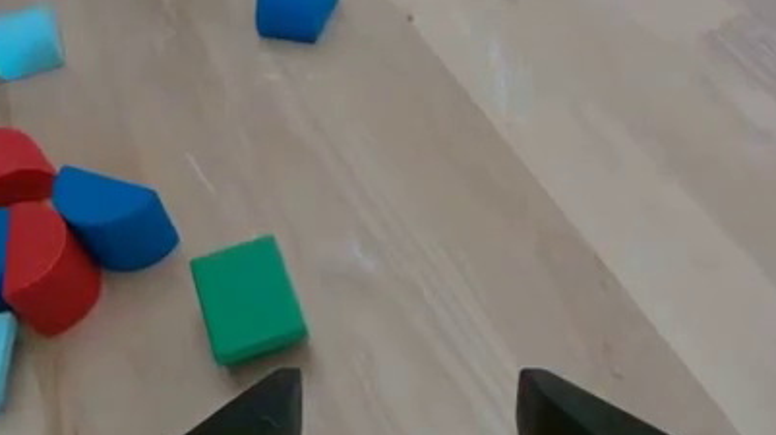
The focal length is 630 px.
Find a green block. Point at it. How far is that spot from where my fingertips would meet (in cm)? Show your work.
Where the fingertips would meet: at (408, 389), depth ~ 10.9 cm
Green block: at (244, 296), depth ~ 20.0 cm
Ahead = object depth - fingertip depth = 20.0 - 10.9 = 9.1 cm
Right of the fingertips ~ -4.3 cm
Down from the fingertips ~ -1.4 cm
Total distance = sqrt(ahead**2 + right**2 + down**2) = sqrt(9.1**2 + (-4.3)**2 + (-1.4)**2) = 10.2 cm
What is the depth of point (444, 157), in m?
0.25
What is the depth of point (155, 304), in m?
0.23
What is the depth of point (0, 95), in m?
0.29
